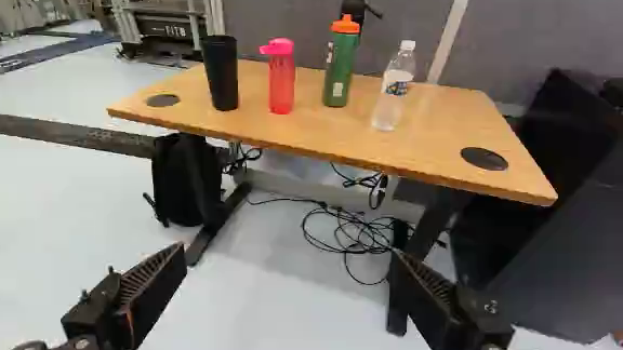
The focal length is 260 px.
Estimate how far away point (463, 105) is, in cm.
77.3
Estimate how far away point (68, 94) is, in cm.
256.6
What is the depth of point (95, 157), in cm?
175.8
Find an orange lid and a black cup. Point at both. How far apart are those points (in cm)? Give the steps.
Orange lid: pixel (345, 26), depth ≈ 61.1 cm
Black cup: pixel (217, 48), depth ≈ 58.5 cm
Difference in the image plane ≈ 30.4 cm
Depth difference = 61.1 − 58.5 = 2.6 cm
Total distance = √(difference in the image plane² + depth difference²) = √(30.4² + 2.6²) = 30.5 cm
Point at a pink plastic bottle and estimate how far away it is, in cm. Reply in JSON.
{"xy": [280, 48], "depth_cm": 59.2}
